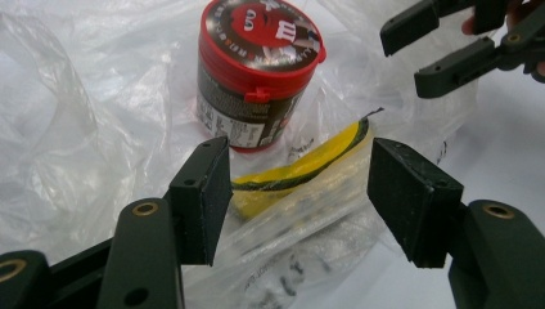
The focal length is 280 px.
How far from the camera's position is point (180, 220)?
73mm

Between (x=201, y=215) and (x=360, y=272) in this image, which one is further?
(x=360, y=272)

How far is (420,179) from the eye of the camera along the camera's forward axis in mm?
75

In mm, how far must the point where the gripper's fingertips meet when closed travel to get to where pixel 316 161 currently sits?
51

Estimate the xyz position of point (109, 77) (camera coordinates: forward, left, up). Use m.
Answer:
(0.186, 0.109, 0.052)

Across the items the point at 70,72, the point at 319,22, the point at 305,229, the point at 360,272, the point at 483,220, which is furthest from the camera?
the point at 319,22

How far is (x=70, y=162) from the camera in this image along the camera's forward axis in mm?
98

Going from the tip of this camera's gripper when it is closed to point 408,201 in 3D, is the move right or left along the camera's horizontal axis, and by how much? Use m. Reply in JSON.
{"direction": "right", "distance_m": 0.029}

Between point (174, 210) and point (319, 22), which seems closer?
point (174, 210)

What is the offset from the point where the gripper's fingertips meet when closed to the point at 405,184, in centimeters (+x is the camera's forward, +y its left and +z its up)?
(-3.0, -2.9, -0.7)

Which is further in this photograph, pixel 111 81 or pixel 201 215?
pixel 111 81

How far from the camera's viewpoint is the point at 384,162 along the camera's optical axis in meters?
0.094

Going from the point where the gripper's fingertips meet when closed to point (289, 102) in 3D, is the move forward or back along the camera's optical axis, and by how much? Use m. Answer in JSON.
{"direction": "forward", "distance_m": 0.039}

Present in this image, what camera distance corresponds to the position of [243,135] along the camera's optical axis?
6.65 inches

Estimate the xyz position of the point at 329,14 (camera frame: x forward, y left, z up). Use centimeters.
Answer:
(29.5, -6.1, 14.8)

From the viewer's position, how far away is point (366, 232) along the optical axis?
15.7 cm

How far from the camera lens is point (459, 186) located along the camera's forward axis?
7.1 centimetres

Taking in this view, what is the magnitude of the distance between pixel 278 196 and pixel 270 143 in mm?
48

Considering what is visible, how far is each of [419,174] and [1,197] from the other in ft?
0.614

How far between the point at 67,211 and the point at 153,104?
0.091 meters

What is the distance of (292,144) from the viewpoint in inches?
7.71

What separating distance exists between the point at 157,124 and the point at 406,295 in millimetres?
184

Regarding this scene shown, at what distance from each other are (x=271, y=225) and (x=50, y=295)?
96 millimetres

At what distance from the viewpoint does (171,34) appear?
18.7cm

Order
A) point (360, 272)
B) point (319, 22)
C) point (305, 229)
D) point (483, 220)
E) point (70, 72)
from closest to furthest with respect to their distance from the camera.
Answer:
point (483, 220)
point (70, 72)
point (305, 229)
point (360, 272)
point (319, 22)

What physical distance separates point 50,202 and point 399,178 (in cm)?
10.9

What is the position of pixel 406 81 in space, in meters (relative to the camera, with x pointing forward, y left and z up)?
(0.243, -0.117, 0.064)
